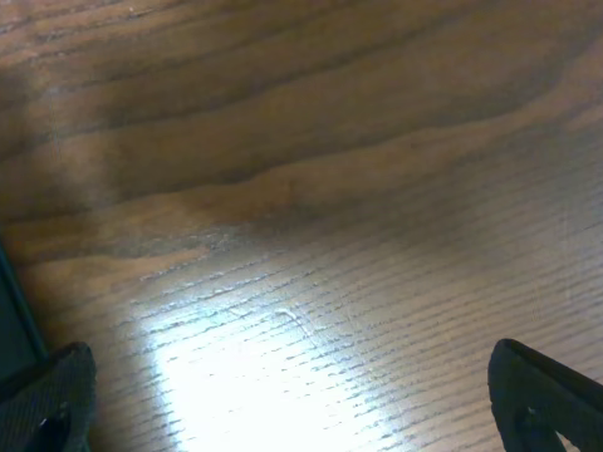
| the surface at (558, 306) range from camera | 0.160 meters. |
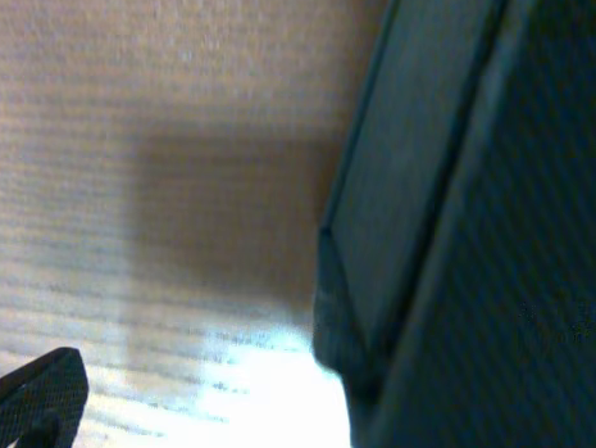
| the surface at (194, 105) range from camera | 0.111 meters. |
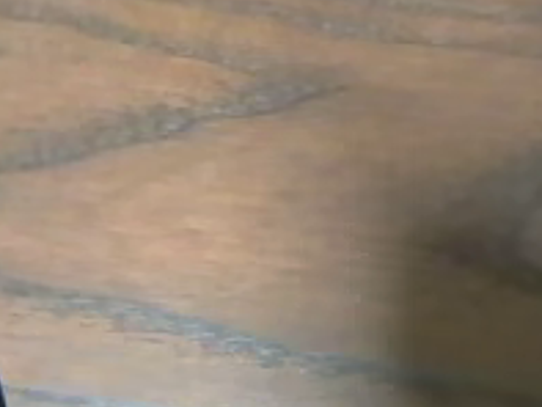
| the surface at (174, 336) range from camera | 0.211 meters. |
